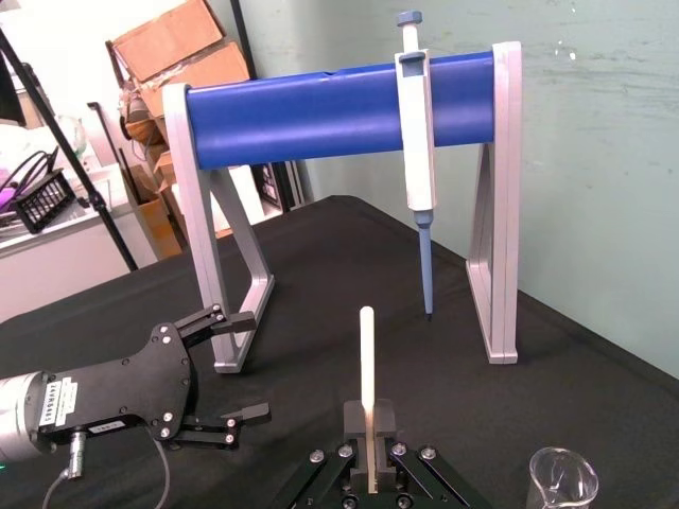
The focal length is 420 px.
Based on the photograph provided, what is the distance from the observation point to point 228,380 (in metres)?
0.44

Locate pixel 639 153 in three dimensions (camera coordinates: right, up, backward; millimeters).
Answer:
(410, 150, -574)

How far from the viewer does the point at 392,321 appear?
0.48 metres

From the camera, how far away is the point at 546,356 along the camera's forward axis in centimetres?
40.7

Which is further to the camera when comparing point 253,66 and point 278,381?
point 253,66

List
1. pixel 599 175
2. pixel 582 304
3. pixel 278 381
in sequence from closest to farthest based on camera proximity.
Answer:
pixel 278 381, pixel 599 175, pixel 582 304

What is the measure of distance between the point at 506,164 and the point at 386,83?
11.8cm

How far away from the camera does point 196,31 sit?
148.2 cm

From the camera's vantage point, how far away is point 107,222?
99.0 cm

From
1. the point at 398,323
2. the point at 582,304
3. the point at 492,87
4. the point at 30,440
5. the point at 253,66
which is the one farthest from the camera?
the point at 253,66

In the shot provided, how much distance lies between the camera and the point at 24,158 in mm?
1112

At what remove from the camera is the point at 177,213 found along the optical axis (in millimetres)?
1964

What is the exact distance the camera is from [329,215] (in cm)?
71.2

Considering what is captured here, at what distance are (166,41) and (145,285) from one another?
1.22m

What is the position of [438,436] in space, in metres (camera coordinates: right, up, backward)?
(0.081, -0.149, -0.353)

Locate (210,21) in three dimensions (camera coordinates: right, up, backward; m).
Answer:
(-0.477, 0.861, -1.486)

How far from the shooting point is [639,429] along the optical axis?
33.3 centimetres

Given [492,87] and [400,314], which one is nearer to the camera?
[492,87]

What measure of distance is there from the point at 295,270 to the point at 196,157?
0.25 m

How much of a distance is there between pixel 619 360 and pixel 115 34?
2456 millimetres

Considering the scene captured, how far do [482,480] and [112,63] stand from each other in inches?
71.10

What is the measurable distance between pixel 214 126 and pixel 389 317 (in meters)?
0.27

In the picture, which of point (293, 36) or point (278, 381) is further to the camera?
point (293, 36)
